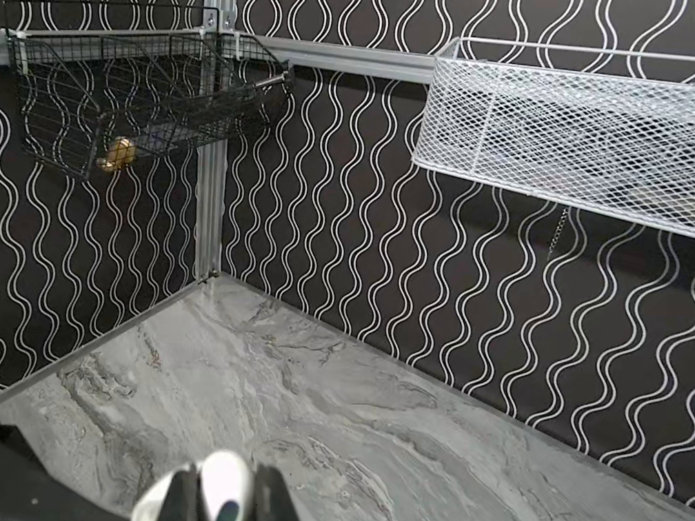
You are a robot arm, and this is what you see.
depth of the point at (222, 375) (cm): 63.0
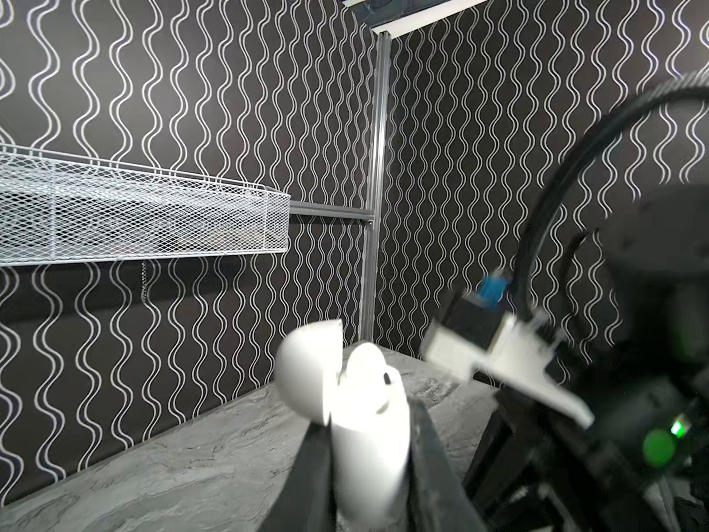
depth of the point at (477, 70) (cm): 75.5
